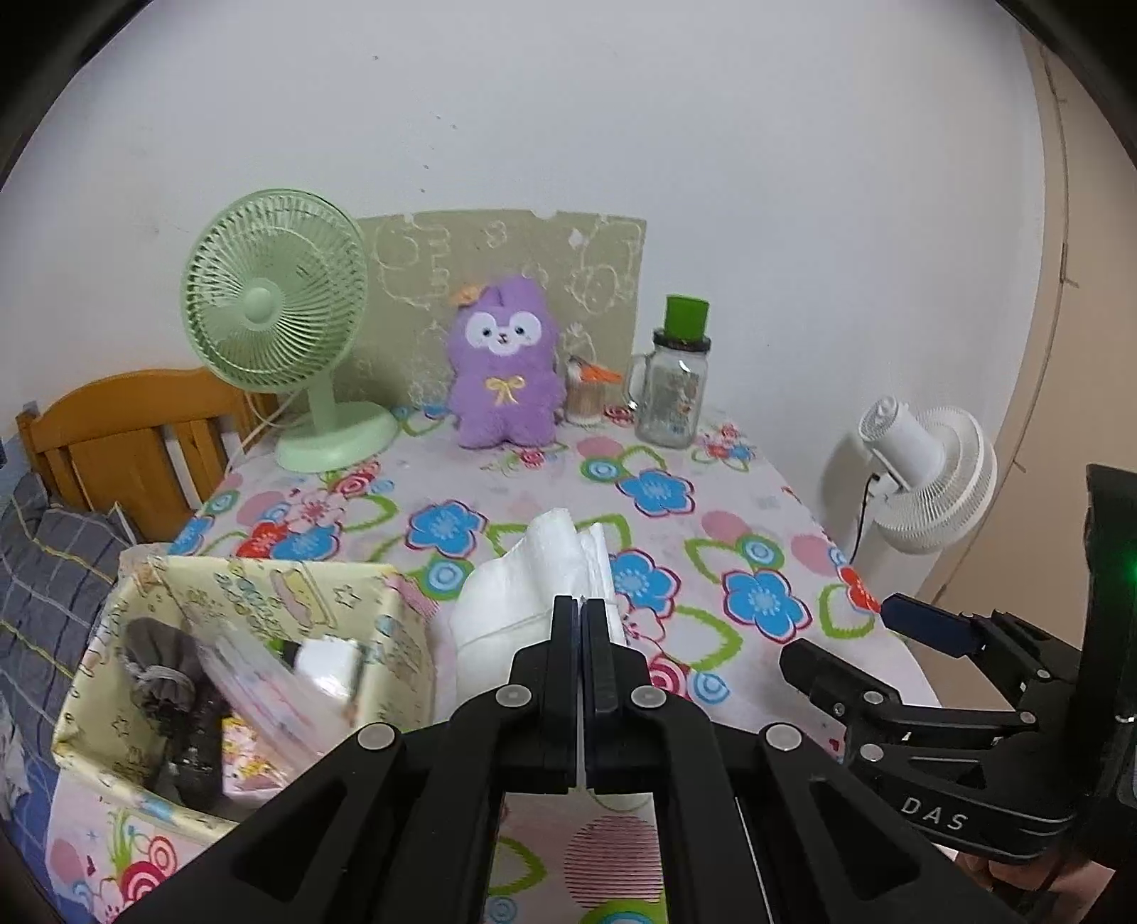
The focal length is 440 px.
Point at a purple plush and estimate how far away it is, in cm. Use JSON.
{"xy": [507, 389], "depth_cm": 48.7}
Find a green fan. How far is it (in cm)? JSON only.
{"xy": [274, 283], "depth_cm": 29.2}
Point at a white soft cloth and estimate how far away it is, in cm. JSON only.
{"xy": [503, 610], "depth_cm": 15.1}
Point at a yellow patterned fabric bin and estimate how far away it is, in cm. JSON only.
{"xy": [353, 610], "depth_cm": 21.4}
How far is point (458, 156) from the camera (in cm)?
42.5
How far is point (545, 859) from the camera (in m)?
0.17
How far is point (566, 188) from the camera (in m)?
0.47
